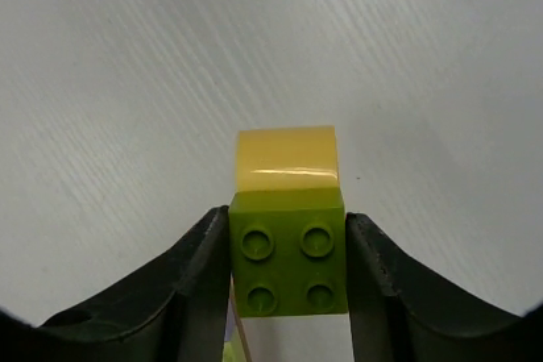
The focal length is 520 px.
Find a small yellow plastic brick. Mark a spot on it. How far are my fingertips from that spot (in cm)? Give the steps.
Where the fingertips would meet: pixel (288, 222), depth ~ 14.9 cm
Small yellow plastic brick: pixel (276, 158), depth ~ 15.9 cm
Forward = object depth - fingertip depth = 15.9 - 14.9 = 1.0 cm
Right of the fingertips ~ -0.4 cm
Down from the fingertips ~ -1.8 cm
Distance = sqrt(forward**2 + right**2 + down**2) = sqrt(1.0**2 + (-0.4)**2 + (-1.8)**2) = 2.1 cm
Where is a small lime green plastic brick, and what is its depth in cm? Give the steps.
Pixel: (287, 233)
Edge pixels: (286, 191), (291, 315)
Apparent size = sqrt((291 - 286)**2 + (315 - 191)**2) = 124 px
Real size ~ 3.4 cm
Depth = focal length * real size / apparent size = 520 * 3.4 / 124 = 14.3 cm
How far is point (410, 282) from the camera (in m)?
0.090
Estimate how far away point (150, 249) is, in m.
0.248
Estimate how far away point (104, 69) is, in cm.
24.5
